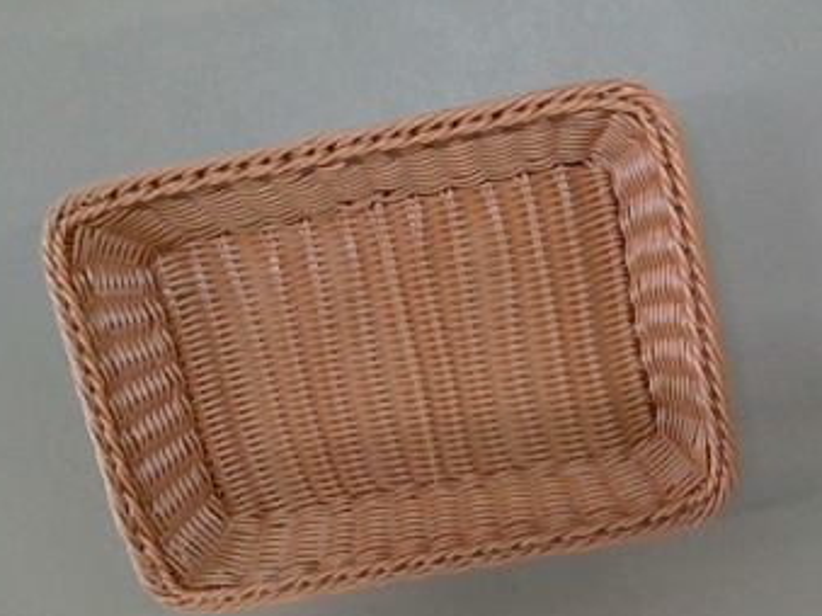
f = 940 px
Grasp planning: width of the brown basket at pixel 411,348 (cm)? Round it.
24 centimetres

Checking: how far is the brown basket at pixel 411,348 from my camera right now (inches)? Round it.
22 inches

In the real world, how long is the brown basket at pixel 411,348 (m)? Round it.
0.34 metres

